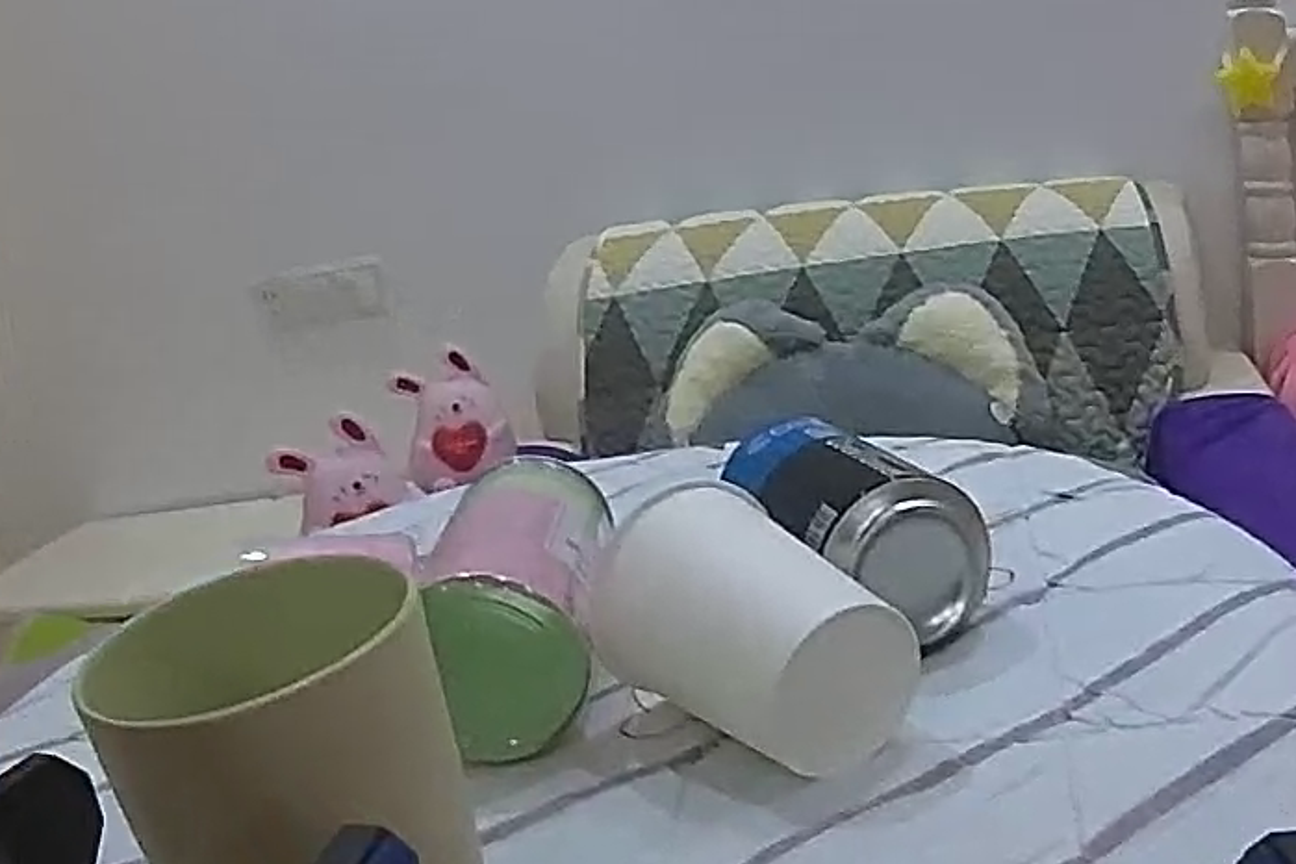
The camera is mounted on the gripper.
Where along the depth axis is the white cup at (722, 612), counting from the camera?
12.4in

Looking at the picture, what's the actual width of the white cup at (722, 612)?
2.2in

Before I go further, how long is the white cup at (722, 612)?
4.0in

